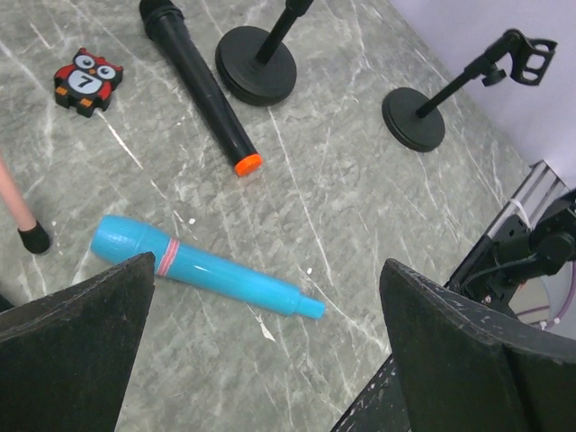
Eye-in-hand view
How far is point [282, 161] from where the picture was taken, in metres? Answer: 0.491 metres
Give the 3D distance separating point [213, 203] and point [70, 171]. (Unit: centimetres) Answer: 14.5 centimetres
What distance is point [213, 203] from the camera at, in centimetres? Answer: 42.8 centimetres
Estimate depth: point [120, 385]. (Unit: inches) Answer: 4.7 inches
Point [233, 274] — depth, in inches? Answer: 14.6 inches
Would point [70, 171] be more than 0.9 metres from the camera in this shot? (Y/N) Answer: N
